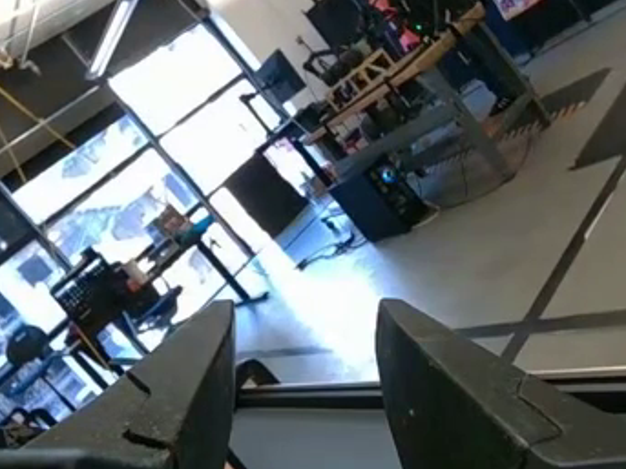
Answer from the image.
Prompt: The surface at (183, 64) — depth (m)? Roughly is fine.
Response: 4.7m

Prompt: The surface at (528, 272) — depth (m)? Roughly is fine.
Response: 2.2m

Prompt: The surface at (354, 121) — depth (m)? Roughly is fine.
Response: 3.8m

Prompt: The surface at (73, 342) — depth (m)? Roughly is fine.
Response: 3.6m

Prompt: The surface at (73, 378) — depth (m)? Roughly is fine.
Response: 3.7m

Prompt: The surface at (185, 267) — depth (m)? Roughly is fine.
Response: 4.2m

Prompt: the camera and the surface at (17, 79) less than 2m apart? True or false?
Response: false

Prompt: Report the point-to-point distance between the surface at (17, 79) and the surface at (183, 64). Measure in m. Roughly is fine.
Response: 1.3m

